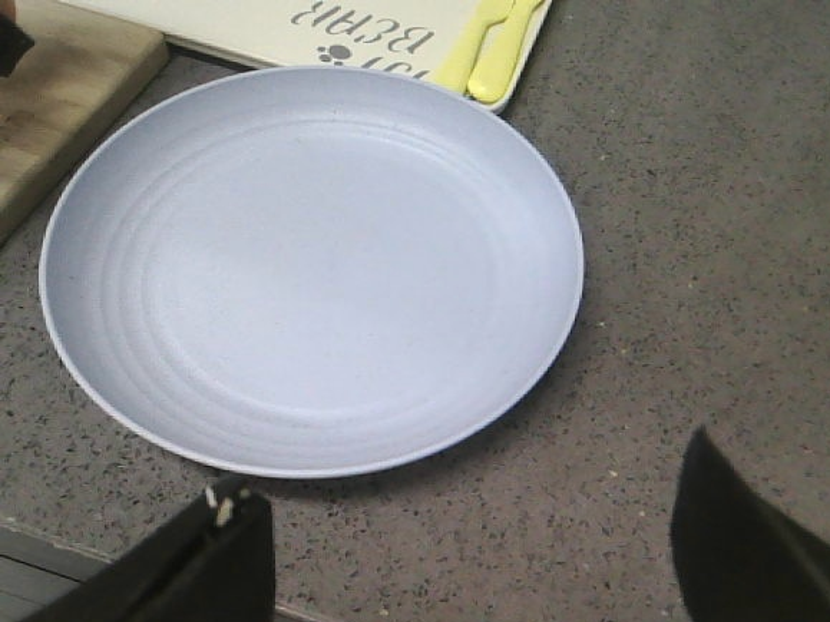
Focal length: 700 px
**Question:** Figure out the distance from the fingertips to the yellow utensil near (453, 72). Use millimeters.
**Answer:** 347 mm.

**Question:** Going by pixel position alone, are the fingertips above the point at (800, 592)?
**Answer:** Yes.

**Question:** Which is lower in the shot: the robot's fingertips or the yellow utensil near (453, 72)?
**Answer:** The robot's fingertips.

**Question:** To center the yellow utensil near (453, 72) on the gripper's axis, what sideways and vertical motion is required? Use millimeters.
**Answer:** Left 6 mm / up 65 mm.

